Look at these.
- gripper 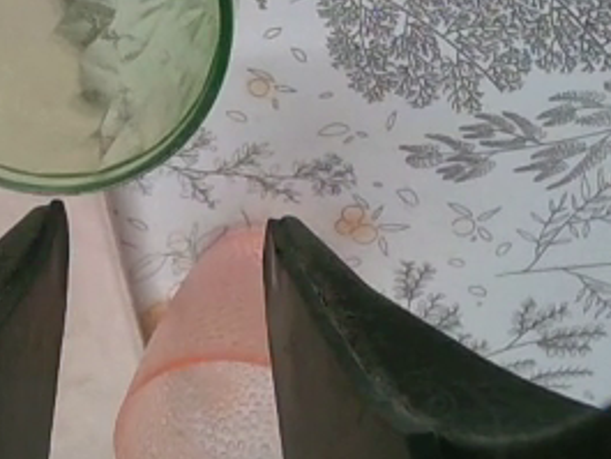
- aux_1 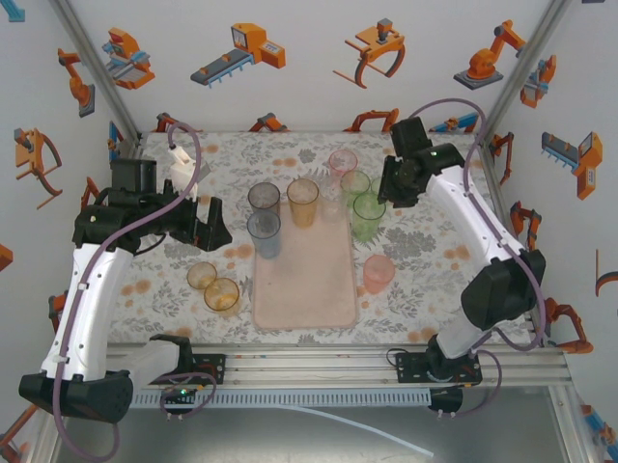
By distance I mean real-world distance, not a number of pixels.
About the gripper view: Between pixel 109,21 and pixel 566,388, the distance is 9.2 inches.
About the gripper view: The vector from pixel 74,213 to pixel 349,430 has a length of 11.5 inches.
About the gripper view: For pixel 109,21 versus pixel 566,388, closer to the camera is pixel 109,21.
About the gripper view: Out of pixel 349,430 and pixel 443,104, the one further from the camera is pixel 443,104.
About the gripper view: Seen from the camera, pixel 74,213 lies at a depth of 14.0 inches.
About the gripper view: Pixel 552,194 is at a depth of 13.7 inches.
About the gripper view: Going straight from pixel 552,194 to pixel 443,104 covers 2.1 inches.
